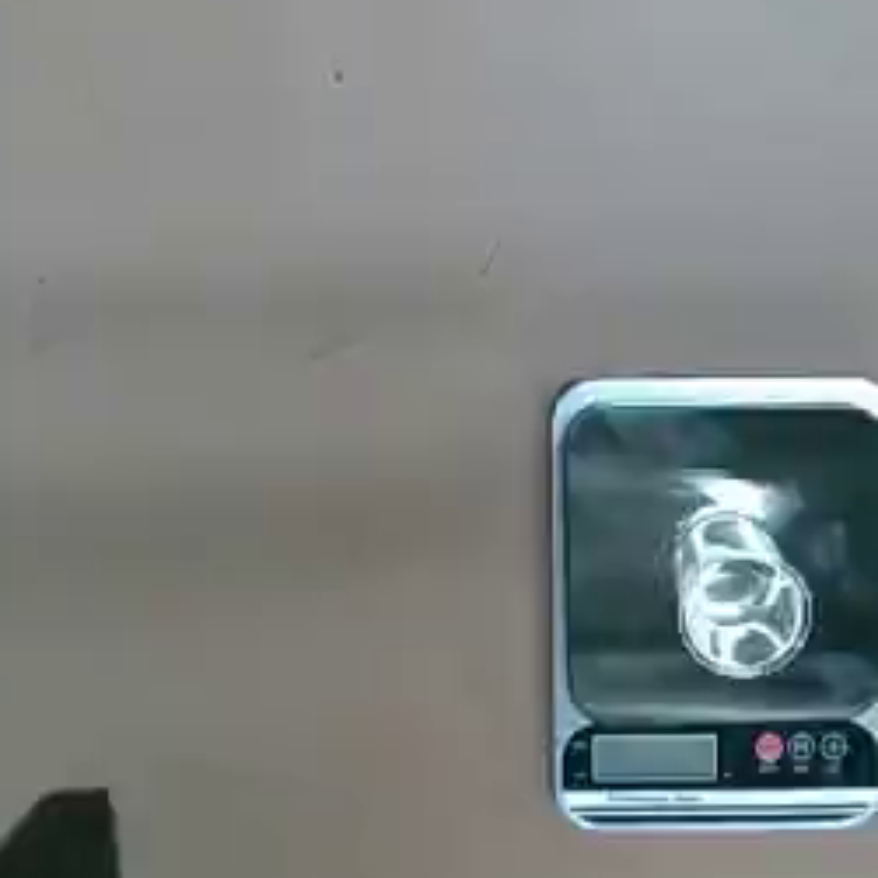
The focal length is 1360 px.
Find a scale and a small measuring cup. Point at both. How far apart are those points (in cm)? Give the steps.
Scale: at (725, 764), depth ≈ 59.1 cm
Small measuring cup: at (732, 582), depth ≈ 56.9 cm
Gap in the image plane ≈ 8.4 cm
Depth gap = 59.1 - 56.9 = 2.2 cm
Total distance = sqrt(gap in the image plane^2 + depth gap^2) = sqrt(8.4^2 + 2.2^2) = 8.7 cm
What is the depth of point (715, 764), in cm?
59.1
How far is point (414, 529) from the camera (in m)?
0.59
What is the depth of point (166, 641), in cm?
59.7
